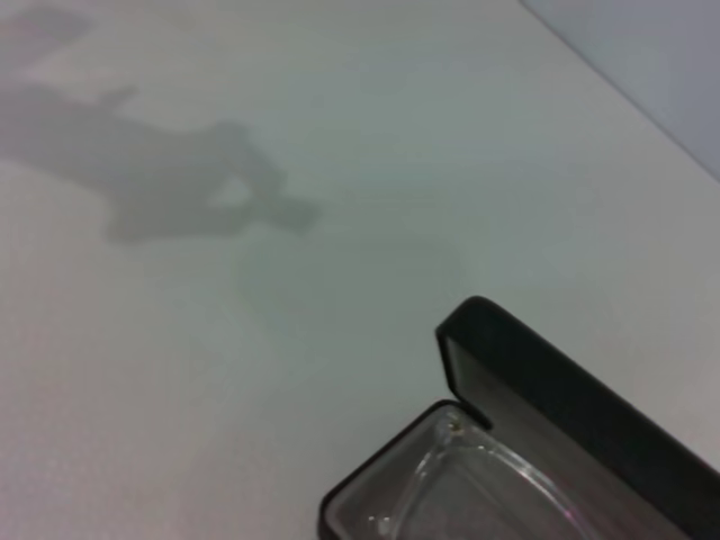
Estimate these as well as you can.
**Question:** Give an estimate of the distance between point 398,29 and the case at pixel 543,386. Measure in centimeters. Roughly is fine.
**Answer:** About 36 centimeters.

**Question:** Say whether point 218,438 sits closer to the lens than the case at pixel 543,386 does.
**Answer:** No.

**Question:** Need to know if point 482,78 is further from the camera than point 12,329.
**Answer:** Yes.

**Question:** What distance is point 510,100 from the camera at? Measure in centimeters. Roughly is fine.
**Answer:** About 42 centimeters.

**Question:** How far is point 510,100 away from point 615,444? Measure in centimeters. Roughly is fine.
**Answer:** About 30 centimeters.

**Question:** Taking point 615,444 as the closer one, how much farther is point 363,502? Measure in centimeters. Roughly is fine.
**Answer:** About 5 centimeters.

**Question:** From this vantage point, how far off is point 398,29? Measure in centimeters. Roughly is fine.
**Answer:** About 47 centimeters.

